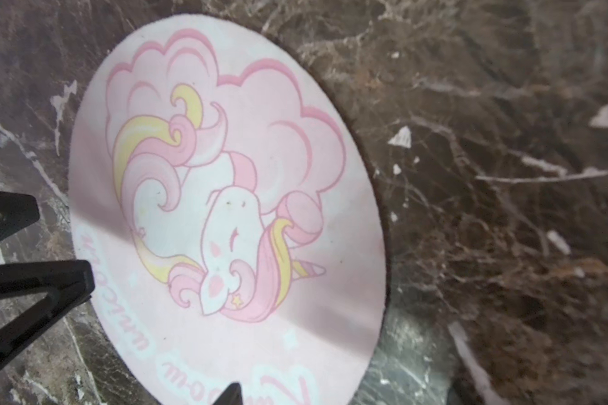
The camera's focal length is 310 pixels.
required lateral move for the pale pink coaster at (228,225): left
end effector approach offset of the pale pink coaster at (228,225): 4.8 centimeters
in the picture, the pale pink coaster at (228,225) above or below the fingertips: above
